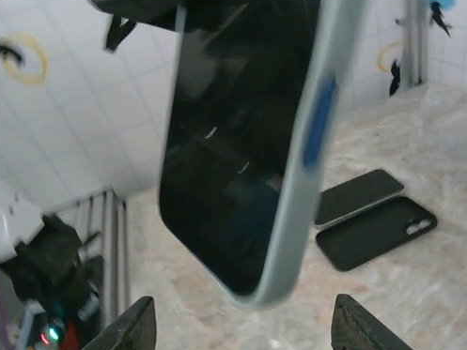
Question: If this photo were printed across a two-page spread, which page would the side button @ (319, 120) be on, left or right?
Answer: right

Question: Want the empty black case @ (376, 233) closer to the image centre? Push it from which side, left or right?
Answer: right

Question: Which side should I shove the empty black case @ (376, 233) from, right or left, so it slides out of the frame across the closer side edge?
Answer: left

